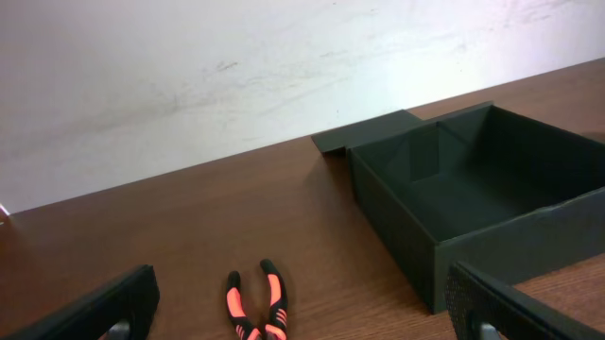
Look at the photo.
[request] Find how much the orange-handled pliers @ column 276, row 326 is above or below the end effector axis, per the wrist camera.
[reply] 15.9 centimeters down
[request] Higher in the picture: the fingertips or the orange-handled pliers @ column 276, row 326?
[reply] the fingertips
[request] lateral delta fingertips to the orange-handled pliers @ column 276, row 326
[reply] 2.2 centimeters to the left
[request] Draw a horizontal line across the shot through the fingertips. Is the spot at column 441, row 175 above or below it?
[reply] above
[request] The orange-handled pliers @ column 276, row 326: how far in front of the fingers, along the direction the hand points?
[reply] roughly 10.3 centimeters
